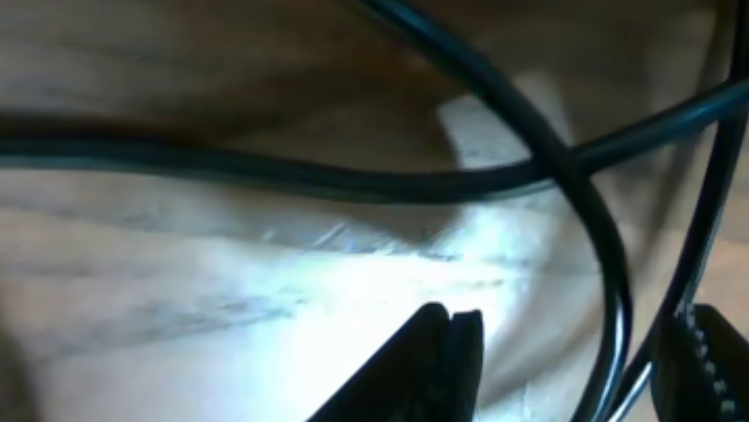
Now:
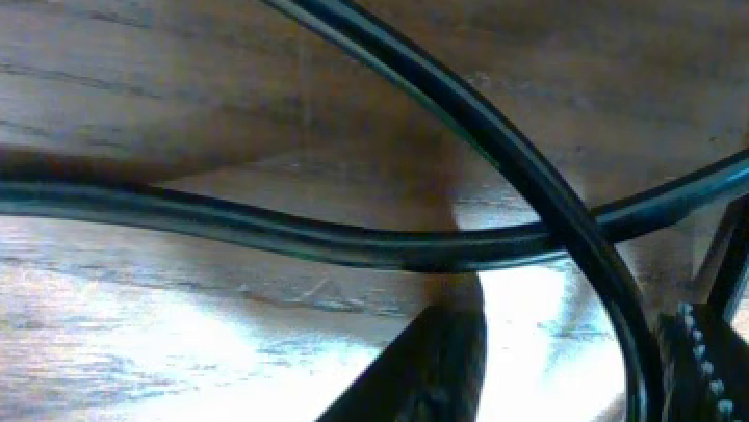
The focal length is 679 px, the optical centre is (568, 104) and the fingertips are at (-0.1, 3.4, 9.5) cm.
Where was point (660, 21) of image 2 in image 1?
out of view
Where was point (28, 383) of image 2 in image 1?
[77, 326]
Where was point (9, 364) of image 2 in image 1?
[61, 309]
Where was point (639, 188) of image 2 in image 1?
[611, 127]
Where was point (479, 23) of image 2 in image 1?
out of view
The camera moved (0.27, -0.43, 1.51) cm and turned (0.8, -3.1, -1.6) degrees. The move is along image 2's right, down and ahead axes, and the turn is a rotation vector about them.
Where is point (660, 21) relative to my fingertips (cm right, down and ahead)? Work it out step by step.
Match in image 1: out of view, so can't triangulate
Depth ≈ 8.6 cm
Right of the camera = (x - centre x) · depth / focal length = (660 - 568) · 8.6 / 679 = 1.2 cm
Down from the camera = (y - centre y) · depth / focal length = (21 - 104) · 8.6 / 679 = -1.1 cm
Offset = (right, down, depth) - fingertips = (1.2, -1.1, 8.6) - (-0.1, 3.4, 9.5) = (1.3, -4.5, -0.9) cm
Would the fingertips close on that exact spot? no
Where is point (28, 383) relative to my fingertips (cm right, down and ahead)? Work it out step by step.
Match in image 1: (77, 326)
Lens distortion: small
Corrected for the turn = (77, 326) rotated by (-0.8, 3.1, 1.6) degrees = (123, 315)
Disparity in x = 123 - 28 = 95 px
Pixels from centre = 123 - 568 = -445 px
Depth = (focal length · move right - pixels from centre · move ahead) / disparity = (679 · 0.27 - (-445) · 1.51) / 95 = (183.33 - (-671.95)) / 95 = 855.28 / 95 = 9.0 cm
Right of the camera ≈ -7.3 cm
Down from the camera ≈ 3.8 cm
Offset = (right, down, depth) - fingertips = (-7.3, 3.8, 9.0) - (-0.1, 3.4, 9.5) = (-7.2, 0.4, -0.5) cm
Would the fingertips close on that exact spot? no
